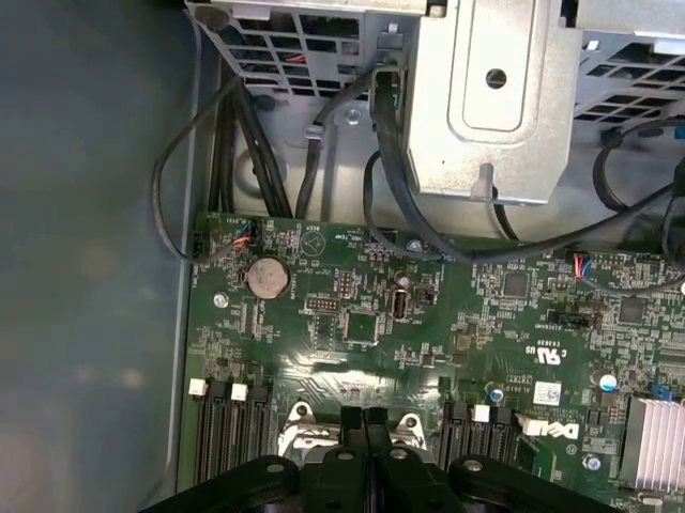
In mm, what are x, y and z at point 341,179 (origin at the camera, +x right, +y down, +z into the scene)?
(1, -43, 224)

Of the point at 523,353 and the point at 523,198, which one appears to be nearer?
the point at 523,198

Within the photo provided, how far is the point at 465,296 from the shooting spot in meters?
0.211

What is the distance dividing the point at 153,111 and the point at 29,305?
0.091 meters

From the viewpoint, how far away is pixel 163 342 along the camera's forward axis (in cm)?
19.7

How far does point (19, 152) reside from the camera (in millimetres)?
102

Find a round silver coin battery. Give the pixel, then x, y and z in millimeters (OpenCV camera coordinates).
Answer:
(268,277), at (-35, 8, 208)

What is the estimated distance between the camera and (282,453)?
0.215 meters

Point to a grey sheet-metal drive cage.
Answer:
(492,96)

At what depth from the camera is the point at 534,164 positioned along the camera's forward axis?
0.126m

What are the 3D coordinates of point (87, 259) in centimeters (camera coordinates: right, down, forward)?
(-8.1, -0.1, 13.5)

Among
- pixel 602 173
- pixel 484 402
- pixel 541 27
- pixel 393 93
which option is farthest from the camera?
pixel 484 402

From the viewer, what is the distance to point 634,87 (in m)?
0.164

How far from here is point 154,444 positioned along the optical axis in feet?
0.647

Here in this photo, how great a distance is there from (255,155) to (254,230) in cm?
4.6

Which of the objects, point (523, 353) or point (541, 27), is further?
point (523, 353)

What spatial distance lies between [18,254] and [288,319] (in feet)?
0.416

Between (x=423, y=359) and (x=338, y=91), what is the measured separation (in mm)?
137

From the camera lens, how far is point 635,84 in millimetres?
163
